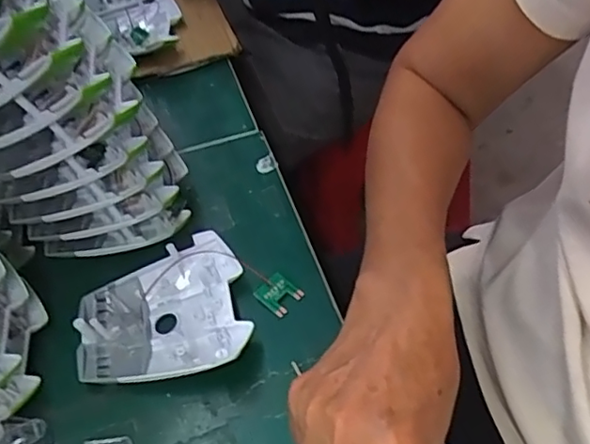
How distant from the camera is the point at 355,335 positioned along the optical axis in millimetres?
296

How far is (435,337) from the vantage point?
28.9cm

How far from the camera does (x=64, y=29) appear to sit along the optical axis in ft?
1.22

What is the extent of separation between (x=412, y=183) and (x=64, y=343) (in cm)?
24.9

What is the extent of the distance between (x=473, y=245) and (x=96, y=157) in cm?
33.2

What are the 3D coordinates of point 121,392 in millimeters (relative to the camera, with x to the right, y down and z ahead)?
(-109, 107, 372)

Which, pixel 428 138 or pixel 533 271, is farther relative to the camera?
pixel 533 271

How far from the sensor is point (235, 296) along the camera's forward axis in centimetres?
40.2

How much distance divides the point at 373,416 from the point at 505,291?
23.2cm

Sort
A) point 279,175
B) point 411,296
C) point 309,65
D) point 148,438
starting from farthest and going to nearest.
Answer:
point 309,65 > point 279,175 > point 148,438 > point 411,296

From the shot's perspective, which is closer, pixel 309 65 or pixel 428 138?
pixel 428 138

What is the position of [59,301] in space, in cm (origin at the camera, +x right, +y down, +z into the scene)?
(-16.4, 5.5, 41.3)

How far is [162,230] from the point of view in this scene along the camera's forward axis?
451 mm

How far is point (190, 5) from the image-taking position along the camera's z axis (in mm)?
688

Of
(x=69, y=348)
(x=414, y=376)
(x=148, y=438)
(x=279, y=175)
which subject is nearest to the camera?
(x=414, y=376)

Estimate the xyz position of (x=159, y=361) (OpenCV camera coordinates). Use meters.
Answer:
(-0.086, 0.089, 0.378)

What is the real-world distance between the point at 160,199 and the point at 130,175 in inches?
1.29

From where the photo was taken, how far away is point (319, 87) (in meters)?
0.79

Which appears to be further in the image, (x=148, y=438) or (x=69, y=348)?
(x=69, y=348)

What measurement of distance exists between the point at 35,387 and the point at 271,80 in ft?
1.76

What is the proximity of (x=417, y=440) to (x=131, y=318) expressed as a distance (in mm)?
221

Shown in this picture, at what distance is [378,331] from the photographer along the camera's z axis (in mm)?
289

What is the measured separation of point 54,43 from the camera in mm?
355
